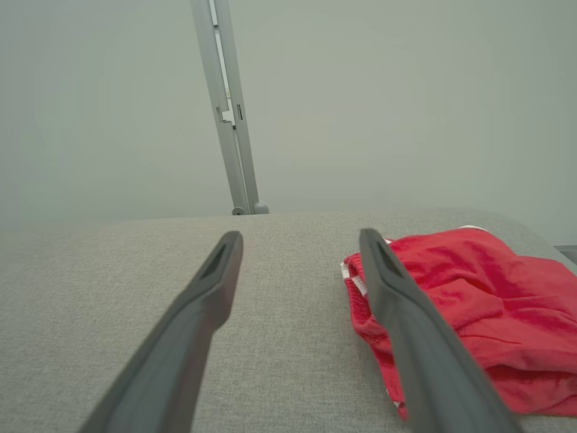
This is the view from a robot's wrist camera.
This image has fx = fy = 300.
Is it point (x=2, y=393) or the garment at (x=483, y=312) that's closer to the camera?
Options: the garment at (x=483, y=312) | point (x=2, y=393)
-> the garment at (x=483, y=312)
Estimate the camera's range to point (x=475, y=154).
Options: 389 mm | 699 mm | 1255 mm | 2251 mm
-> 699 mm
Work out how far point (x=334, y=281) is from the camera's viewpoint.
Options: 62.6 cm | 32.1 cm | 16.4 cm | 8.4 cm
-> 32.1 cm
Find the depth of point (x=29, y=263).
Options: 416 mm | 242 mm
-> 416 mm
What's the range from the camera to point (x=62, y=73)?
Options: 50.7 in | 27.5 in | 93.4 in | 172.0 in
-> 27.5 in
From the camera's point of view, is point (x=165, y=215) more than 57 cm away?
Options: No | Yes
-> Yes
